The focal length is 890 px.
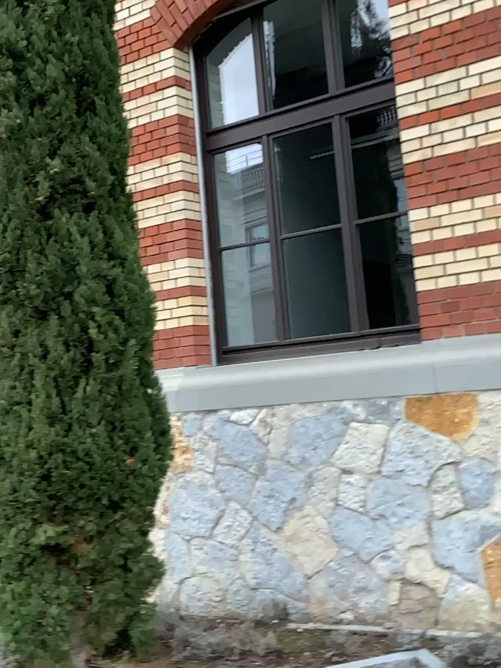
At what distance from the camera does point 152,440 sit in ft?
16.0

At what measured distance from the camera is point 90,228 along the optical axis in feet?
15.0

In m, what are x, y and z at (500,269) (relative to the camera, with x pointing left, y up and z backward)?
(-1.40, 0.36, -4.95)

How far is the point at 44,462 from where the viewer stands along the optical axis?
455 cm

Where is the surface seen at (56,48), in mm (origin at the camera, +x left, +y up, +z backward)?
(1030, 1516, -4624)

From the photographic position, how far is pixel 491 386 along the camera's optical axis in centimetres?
469

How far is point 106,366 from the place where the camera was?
15.2 feet

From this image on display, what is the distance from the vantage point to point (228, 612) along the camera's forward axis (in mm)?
5063

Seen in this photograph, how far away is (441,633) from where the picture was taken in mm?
4602

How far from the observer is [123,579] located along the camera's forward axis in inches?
188

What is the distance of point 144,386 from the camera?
481 cm

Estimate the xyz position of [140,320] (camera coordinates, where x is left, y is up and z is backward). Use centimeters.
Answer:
(59, 8, -473)

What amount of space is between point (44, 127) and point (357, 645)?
3148 millimetres
